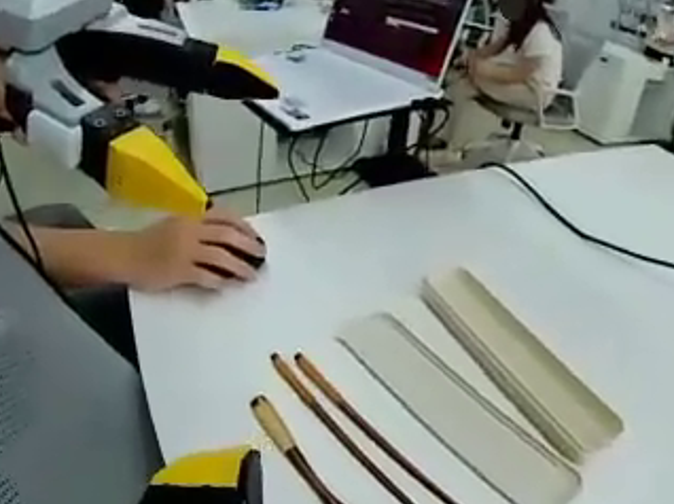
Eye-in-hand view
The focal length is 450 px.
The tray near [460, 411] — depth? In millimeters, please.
It's 326 mm away.
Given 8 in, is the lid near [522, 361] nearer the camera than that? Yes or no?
no
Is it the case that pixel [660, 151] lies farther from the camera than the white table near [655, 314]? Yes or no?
yes
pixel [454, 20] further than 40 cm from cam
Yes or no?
yes
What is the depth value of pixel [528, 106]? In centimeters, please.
Its depth is about 203.2 cm.
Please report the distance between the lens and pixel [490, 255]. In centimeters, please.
I'd say 50.2 cm.
